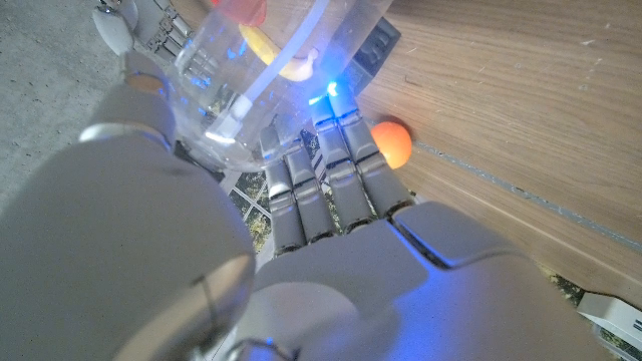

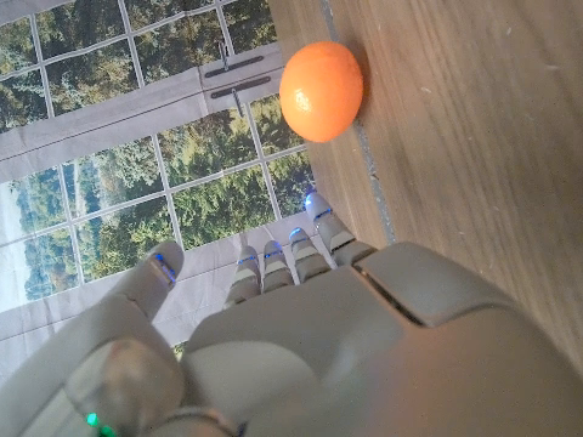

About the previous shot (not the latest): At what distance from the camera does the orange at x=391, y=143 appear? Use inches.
13.8 inches

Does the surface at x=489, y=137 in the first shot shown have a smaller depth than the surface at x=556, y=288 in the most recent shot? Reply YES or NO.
NO

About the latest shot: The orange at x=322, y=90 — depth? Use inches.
8.8 inches

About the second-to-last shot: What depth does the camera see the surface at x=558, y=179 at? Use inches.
10.3 inches

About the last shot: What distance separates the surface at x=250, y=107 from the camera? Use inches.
21.5 inches

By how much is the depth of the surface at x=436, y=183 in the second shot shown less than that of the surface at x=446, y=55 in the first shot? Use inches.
1.3 inches

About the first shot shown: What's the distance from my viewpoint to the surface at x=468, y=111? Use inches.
10.2 inches

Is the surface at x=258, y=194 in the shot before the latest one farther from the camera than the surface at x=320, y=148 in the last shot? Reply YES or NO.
YES

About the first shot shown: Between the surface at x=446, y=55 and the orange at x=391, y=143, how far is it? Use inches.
5.7 inches

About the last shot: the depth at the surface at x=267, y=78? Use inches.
21.9 inches

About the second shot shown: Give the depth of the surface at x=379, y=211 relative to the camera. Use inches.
11.0 inches

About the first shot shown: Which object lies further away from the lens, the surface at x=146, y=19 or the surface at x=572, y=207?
The surface at x=146, y=19

